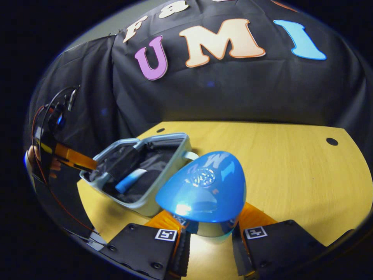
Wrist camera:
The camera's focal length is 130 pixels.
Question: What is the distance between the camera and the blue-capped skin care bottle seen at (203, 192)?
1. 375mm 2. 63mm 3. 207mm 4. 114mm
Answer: 2

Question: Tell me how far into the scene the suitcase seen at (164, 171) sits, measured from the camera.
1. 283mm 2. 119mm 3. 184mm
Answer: 1

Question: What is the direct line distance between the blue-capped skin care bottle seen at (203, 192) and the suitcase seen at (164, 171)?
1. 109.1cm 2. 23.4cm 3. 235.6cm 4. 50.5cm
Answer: 2

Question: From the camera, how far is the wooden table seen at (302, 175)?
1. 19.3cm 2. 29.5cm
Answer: 1

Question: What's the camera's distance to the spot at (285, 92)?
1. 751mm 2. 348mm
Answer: 2

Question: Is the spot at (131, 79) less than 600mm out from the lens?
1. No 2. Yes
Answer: 1

